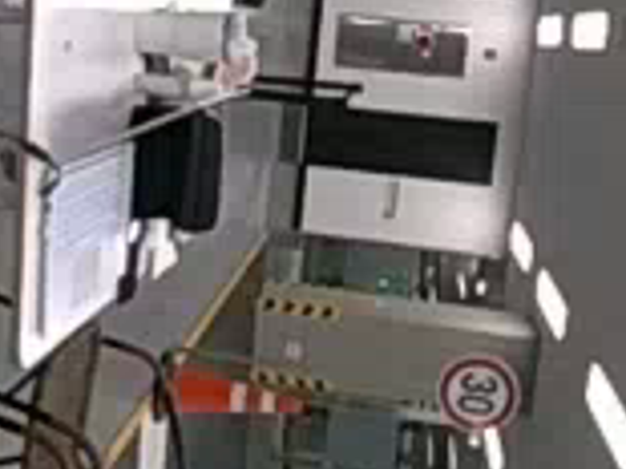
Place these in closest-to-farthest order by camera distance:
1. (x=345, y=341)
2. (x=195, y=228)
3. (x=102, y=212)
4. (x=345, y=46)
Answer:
(x=102, y=212) → (x=195, y=228) → (x=345, y=341) → (x=345, y=46)

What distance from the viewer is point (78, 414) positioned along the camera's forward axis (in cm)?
218.8

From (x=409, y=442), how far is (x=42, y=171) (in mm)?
10371

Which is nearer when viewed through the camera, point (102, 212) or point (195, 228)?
point (102, 212)

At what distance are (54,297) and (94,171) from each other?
208 mm

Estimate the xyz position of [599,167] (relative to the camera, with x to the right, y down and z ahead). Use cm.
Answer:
(212.2, -50.9, 660.5)

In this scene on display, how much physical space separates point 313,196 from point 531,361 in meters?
3.300

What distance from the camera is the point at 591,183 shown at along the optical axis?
269.00 inches

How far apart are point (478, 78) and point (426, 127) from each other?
31.14 inches

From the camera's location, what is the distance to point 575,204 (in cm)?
725.6

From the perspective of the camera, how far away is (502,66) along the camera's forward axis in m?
9.668

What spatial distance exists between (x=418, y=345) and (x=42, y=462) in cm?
645.5

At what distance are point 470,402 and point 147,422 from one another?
1808mm

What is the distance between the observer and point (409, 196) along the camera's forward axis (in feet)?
33.266

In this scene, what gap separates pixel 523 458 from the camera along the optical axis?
321.83 inches

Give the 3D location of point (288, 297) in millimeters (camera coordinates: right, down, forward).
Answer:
(-248, 589, 8558)

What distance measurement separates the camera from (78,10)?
47.55 inches

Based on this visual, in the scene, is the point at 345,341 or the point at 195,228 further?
the point at 345,341

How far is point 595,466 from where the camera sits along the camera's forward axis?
5.904 meters

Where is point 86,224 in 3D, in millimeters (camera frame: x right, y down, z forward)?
(-347, -17, 1327)

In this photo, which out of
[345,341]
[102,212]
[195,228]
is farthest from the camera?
[345,341]

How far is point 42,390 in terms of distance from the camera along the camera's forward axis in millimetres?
1961

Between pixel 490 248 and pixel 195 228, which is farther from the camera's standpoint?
pixel 490 248
